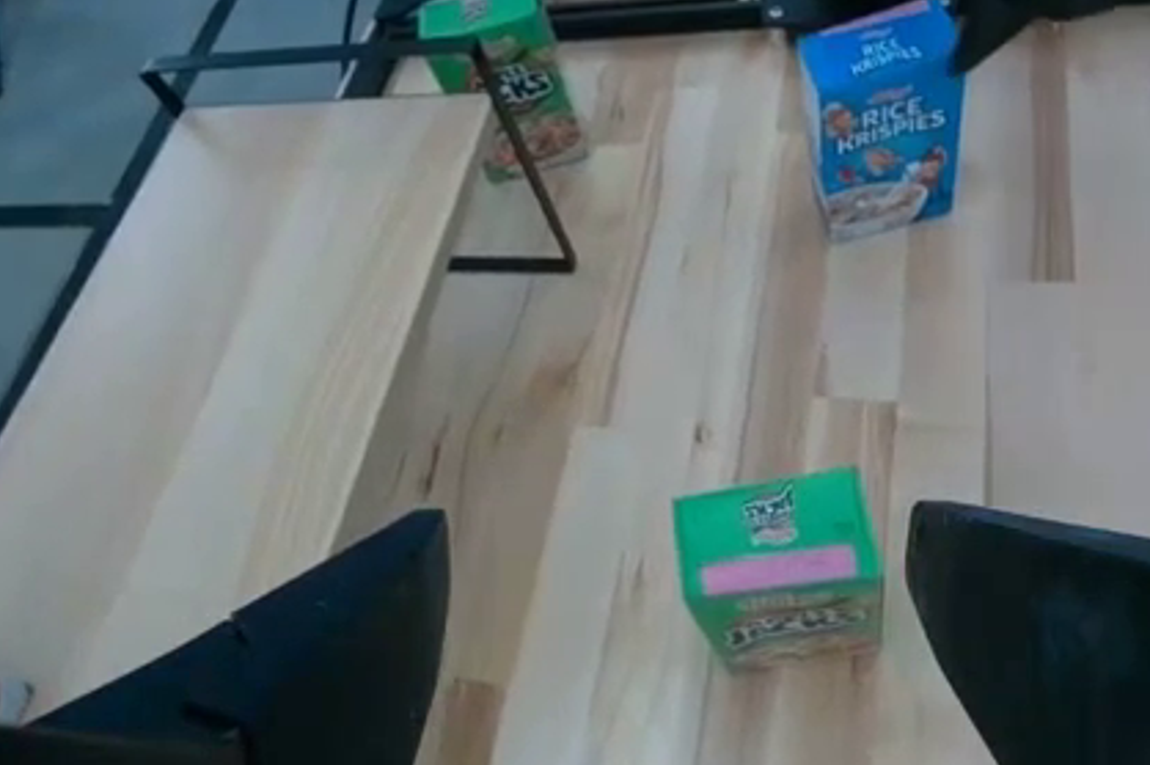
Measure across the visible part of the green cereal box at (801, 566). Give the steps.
True size: about 7.1 cm
Endpoints: (682, 589), (877, 553)
Apparent size = sqrt((877 - 682)^2 + (589 - 553)^2) = 198 px
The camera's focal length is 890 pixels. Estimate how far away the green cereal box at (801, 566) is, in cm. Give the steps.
Distance from the camera = focal length * true size / apparent size = 890 * 7.1 / 198 = 31.9 cm
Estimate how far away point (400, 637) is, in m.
0.088
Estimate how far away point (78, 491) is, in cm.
38.8
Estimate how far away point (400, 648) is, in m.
0.088
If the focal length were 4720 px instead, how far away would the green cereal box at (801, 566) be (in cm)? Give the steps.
Distance from the camera = focal length * true size / apparent size = 4720 * 7.1 / 198 = 169.3 cm
